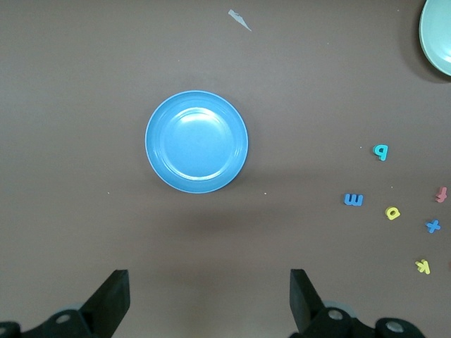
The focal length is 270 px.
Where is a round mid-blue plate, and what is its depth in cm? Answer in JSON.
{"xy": [196, 134], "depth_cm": 53.9}
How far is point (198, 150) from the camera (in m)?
0.544
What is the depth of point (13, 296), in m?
0.609
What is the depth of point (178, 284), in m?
0.603
